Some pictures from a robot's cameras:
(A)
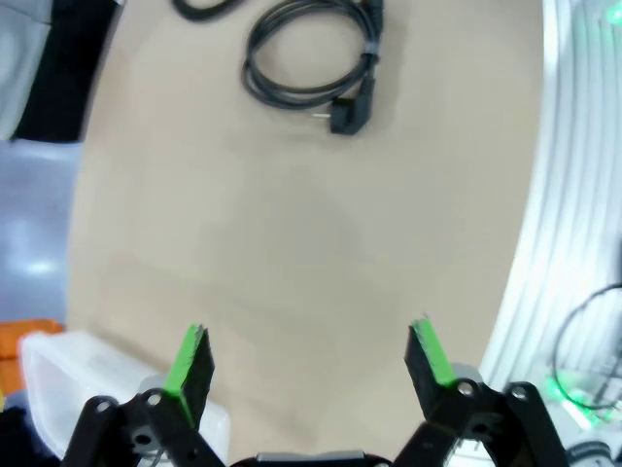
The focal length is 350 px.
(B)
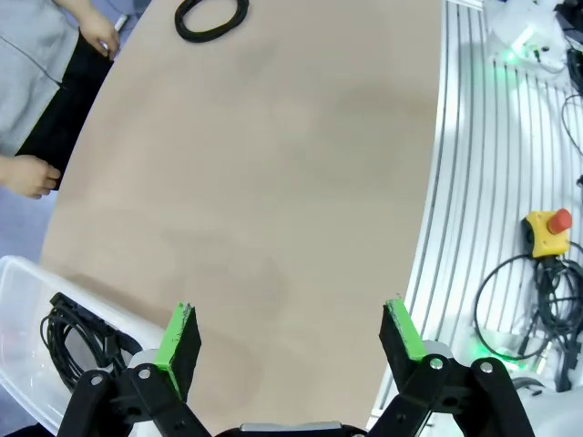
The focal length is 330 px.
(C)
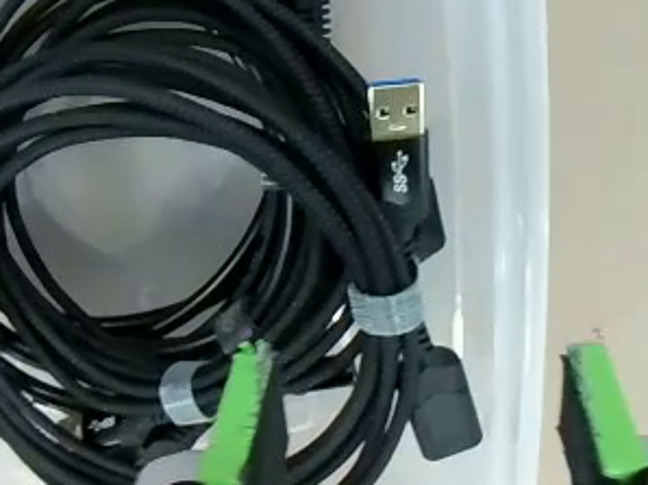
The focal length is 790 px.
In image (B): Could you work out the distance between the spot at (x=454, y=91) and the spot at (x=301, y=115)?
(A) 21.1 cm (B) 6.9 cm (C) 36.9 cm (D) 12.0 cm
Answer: C
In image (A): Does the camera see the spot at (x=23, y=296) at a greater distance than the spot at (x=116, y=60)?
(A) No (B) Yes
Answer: B
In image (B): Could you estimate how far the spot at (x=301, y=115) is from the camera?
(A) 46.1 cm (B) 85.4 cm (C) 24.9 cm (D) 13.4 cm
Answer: A
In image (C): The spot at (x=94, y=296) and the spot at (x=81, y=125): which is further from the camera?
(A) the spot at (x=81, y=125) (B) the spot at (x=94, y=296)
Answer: B
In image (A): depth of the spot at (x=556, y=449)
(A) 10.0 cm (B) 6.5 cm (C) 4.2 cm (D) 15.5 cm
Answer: B
